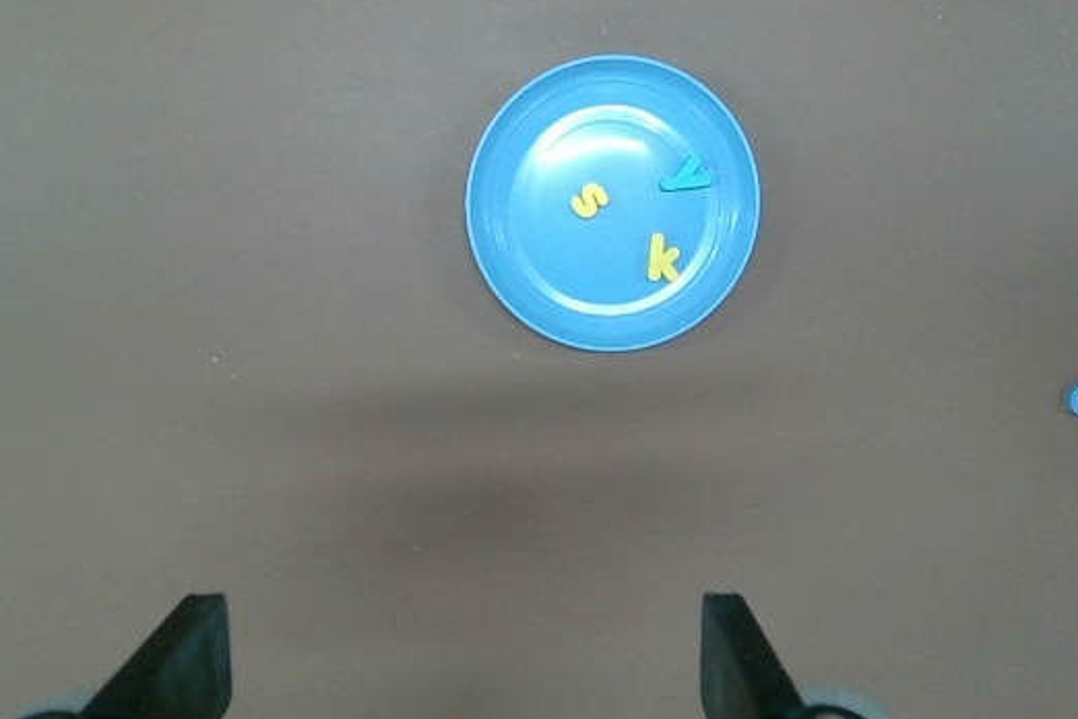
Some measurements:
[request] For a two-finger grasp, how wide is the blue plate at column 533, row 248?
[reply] 199mm
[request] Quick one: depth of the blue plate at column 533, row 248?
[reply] 555mm
